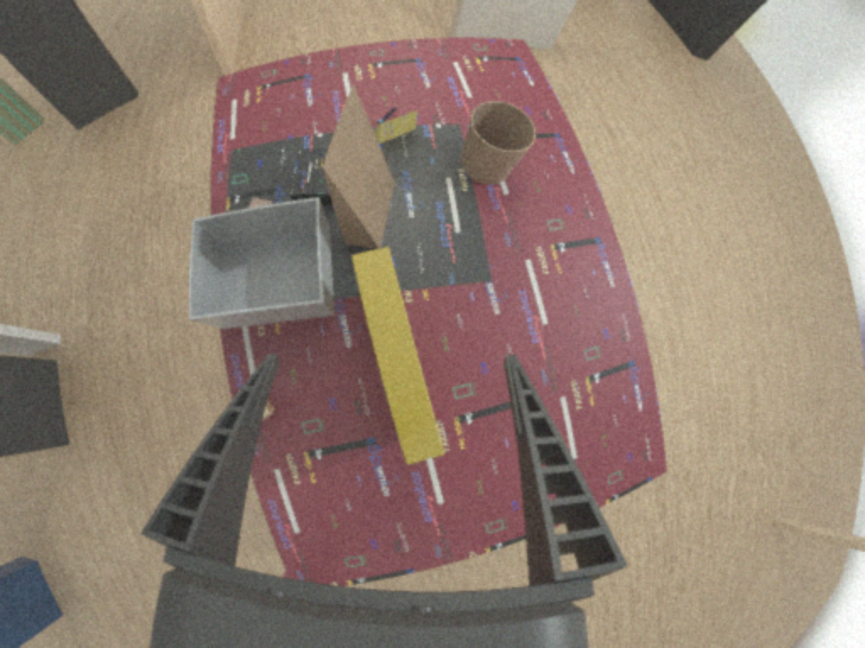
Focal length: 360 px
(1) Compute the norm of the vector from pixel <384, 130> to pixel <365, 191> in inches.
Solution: 6.1
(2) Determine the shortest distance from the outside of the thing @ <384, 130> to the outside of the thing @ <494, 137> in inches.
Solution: 3.2
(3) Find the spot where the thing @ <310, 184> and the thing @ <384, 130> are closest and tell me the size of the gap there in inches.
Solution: 2.6
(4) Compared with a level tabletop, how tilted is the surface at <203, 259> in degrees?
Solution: 90
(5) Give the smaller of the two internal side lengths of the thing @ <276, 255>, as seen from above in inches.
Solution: 4.7
